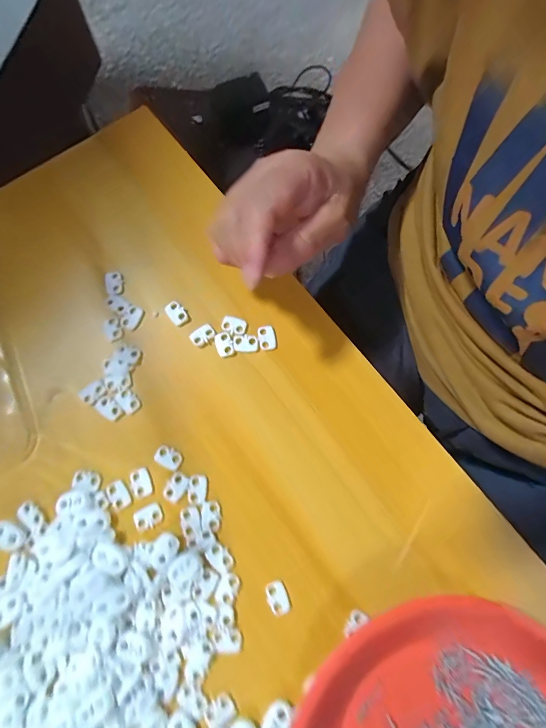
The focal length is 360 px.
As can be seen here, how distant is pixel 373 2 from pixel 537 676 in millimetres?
489

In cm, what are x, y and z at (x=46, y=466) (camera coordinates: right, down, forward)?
(-15.8, 7.2, 24.8)

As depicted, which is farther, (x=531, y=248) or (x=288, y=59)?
(x=288, y=59)

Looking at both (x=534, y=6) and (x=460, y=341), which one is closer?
(x=534, y=6)

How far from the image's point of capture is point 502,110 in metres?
0.178

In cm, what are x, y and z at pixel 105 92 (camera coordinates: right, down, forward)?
(-48.0, -77.6, 101.6)

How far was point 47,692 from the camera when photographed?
21.0 cm

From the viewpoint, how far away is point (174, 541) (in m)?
0.230

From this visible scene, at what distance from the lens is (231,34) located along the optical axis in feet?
3.388

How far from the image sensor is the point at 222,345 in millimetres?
265

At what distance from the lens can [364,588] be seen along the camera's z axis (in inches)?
9.08

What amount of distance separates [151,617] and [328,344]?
21.5 cm

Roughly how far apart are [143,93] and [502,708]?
82.1 centimetres

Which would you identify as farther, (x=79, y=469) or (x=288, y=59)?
(x=288, y=59)

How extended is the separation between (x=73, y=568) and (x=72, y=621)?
3.0 centimetres

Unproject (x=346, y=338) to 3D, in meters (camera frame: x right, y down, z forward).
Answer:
(0.055, -0.019, 0.267)

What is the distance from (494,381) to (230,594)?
231mm

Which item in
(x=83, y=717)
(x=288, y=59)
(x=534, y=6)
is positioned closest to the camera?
(x=534, y=6)

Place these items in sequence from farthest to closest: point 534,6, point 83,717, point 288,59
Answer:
point 288,59
point 83,717
point 534,6

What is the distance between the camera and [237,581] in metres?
0.231

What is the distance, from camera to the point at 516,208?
0.623ft

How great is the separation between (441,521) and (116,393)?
0.244 m

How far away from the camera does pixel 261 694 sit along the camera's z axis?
217 mm
